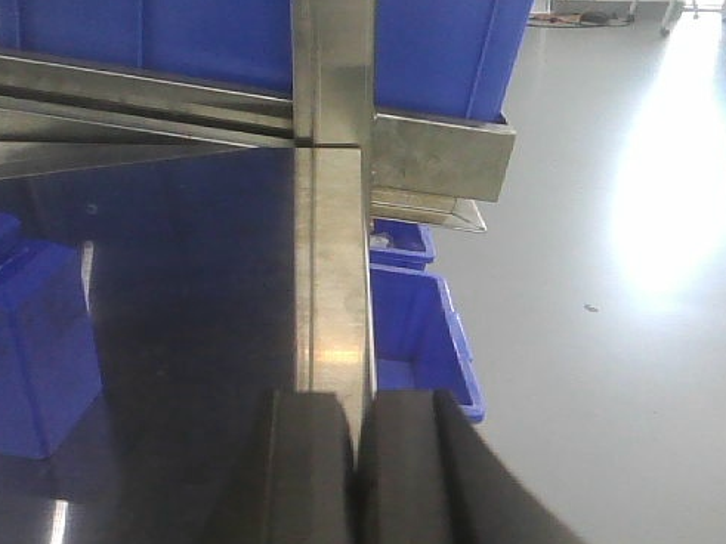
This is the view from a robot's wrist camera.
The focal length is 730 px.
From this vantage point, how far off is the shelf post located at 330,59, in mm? 540
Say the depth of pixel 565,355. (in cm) 152.8
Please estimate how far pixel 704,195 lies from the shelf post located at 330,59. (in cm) 195.7
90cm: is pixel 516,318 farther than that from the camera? yes
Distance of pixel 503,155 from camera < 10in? no
